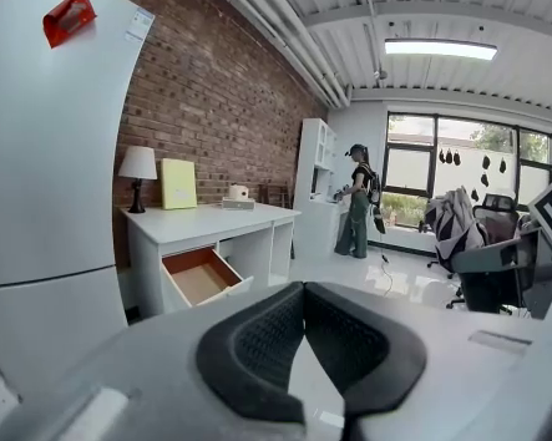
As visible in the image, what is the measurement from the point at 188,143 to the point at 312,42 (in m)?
1.61

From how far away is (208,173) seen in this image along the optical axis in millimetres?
1448

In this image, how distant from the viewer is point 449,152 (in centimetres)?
242.9

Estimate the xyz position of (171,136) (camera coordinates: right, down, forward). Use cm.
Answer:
(-70.8, -53.0, 110.9)

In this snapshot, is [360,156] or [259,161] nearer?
[259,161]

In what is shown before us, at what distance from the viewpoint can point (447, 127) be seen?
2.36 meters

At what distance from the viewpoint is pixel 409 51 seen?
1122 mm

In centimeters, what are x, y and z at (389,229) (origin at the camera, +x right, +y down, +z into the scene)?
(198.1, 21.4, 298.0)

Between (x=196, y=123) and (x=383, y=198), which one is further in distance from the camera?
(x=383, y=198)

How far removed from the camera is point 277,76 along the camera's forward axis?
5.816ft

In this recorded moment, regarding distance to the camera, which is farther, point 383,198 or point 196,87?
point 383,198

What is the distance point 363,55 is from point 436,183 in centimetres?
256.8

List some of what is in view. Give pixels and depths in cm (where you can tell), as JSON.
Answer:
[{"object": "person", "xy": [353, 202]}, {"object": "drawer", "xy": [196, 275], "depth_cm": 92.3}]

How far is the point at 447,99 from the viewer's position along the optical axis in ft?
6.49

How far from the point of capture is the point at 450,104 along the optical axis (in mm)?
2055

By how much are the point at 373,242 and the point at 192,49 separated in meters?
3.61

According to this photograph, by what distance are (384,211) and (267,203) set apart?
2449mm

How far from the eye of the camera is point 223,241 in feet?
5.21
